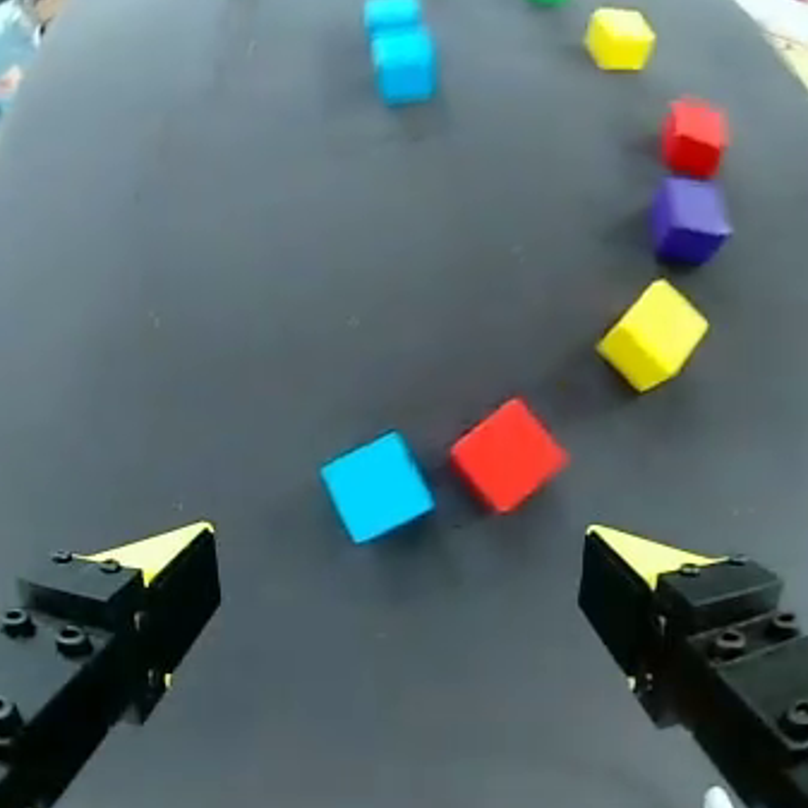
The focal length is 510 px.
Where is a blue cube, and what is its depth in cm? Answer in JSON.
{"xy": [380, 487], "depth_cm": 17.2}
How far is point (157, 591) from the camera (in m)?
0.08
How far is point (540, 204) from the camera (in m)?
0.24
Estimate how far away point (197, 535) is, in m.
0.10
